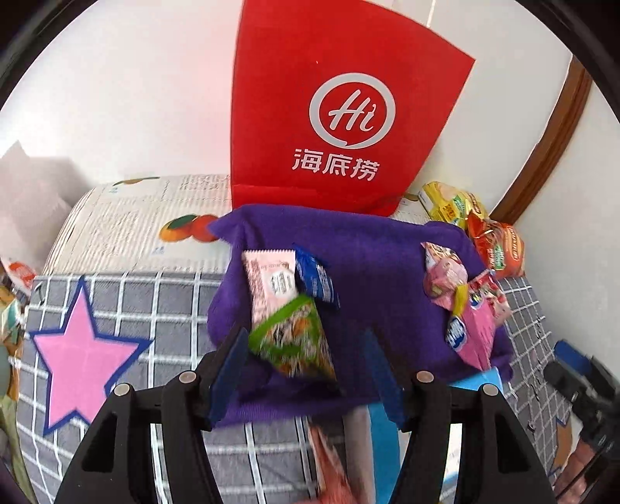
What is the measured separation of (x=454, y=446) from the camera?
11.8 cm

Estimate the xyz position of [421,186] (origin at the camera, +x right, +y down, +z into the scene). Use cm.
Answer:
(22.9, -16.4, 41.4)

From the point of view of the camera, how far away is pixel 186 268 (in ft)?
0.750

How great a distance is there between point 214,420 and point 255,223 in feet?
0.676

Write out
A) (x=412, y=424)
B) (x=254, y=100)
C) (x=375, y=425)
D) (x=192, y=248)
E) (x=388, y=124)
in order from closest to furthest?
(x=412, y=424) < (x=375, y=425) < (x=254, y=100) < (x=388, y=124) < (x=192, y=248)

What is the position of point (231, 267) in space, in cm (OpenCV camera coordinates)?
(-6.6, -0.1, 20.5)

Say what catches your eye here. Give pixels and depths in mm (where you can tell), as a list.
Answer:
- purple cloth (372, 271): 270 mm
- blue packet (316, 281): 209 mm
- pale pink packet (271, 279): 214 mm
- red paper bag (329, 116): 187 mm
- green packet (295, 341): 172 mm
- pink star (81, 352)

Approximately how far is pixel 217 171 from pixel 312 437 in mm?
361

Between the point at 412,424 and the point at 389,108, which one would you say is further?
the point at 389,108

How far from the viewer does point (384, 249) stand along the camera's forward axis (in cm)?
28.8

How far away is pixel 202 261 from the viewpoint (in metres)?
0.239

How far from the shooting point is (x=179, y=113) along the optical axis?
9.42 inches

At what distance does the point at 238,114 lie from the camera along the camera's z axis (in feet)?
0.579

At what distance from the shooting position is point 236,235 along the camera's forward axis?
0.225 meters

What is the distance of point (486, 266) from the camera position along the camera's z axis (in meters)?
0.285

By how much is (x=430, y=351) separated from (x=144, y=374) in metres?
0.287

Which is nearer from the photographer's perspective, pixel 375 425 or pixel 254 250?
pixel 375 425

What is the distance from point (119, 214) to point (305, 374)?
312 millimetres
